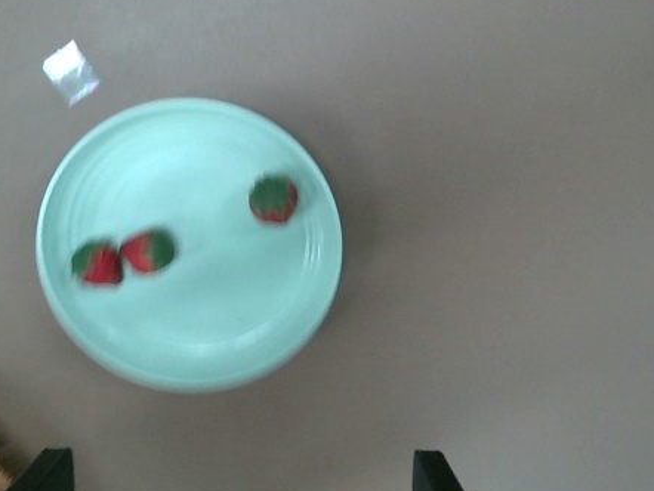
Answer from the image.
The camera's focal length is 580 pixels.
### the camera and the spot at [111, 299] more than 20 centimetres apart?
yes

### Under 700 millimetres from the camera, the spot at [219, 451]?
yes

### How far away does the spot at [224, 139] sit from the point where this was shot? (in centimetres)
37.1 centimetres

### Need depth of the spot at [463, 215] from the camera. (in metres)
0.417 metres

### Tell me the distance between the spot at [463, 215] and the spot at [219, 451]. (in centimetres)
26.0 centimetres

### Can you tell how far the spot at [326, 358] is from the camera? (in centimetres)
43.5 centimetres

